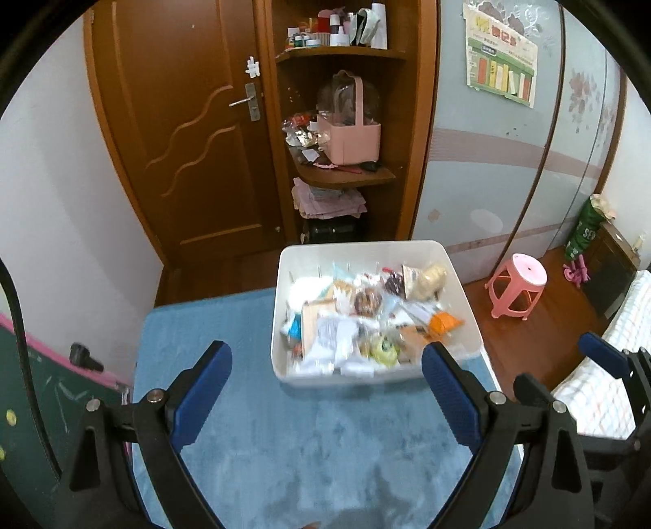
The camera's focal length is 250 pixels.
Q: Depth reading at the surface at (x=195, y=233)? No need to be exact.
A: Around 131 cm.
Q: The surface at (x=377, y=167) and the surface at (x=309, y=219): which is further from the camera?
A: The surface at (x=309, y=219).
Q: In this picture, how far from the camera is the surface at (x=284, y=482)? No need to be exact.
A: Around 26 cm.
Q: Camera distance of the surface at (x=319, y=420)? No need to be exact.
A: Around 33 cm.
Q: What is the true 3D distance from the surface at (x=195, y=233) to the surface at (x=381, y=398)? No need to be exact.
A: Around 135 cm.
